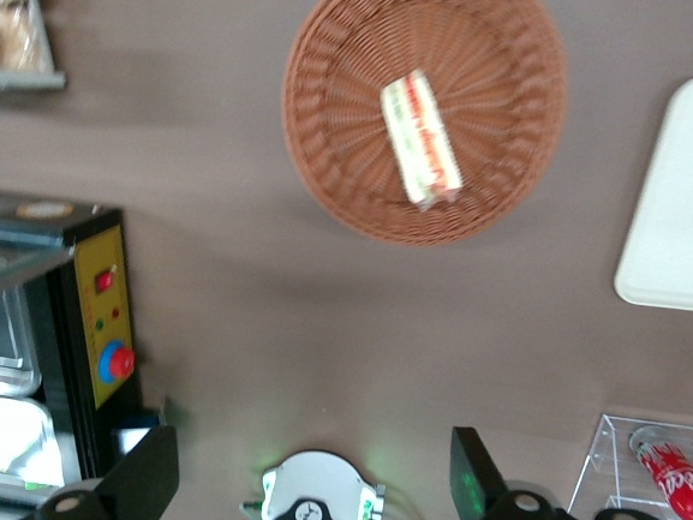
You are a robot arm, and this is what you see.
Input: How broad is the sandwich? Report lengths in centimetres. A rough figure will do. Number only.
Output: 5
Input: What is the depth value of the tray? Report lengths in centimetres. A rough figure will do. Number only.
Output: 54
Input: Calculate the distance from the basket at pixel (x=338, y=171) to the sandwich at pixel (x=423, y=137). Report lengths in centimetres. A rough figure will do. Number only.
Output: 13
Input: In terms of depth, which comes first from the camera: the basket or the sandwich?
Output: sandwich
